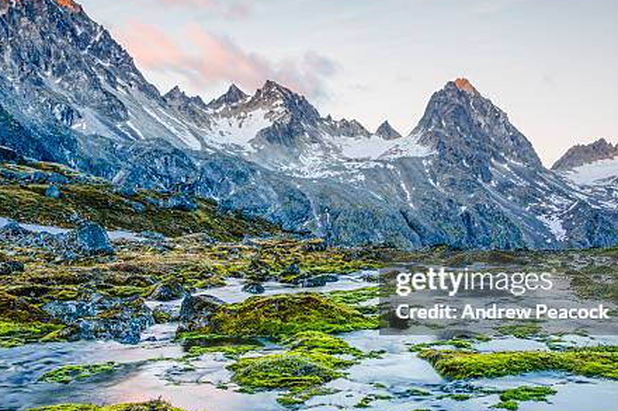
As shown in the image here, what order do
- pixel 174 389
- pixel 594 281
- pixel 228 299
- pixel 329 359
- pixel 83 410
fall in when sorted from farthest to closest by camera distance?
pixel 594 281, pixel 228 299, pixel 329 359, pixel 174 389, pixel 83 410

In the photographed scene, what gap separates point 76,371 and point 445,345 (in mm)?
22984

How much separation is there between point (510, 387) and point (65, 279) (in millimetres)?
49474

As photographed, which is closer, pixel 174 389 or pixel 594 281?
pixel 174 389

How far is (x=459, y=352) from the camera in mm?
32058

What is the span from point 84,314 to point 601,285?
57672 millimetres

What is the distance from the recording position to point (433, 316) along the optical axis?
50514 mm

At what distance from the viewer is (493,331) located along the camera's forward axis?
41.1m

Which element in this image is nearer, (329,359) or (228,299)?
(329,359)

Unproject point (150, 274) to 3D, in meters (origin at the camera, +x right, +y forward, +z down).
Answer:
(-20.89, 69.17, 9.10)

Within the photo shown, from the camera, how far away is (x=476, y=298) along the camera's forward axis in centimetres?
6424

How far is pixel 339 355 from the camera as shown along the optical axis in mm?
32086

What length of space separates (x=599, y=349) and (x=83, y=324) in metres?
33.7

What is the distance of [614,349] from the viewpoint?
32.3 metres

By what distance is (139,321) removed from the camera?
131 feet

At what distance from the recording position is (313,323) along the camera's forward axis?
41869 millimetres

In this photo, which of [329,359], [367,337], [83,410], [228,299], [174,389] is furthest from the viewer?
[228,299]

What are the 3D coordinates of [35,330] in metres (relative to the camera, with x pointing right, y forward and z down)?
(-19.61, 37.53, 8.98)

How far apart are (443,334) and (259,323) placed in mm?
14096

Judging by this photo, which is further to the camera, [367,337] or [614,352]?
[367,337]

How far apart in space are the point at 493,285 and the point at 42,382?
6307 cm

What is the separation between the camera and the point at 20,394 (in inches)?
950

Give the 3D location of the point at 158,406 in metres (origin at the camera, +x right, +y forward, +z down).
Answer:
(-5.89, 20.47, 7.83)
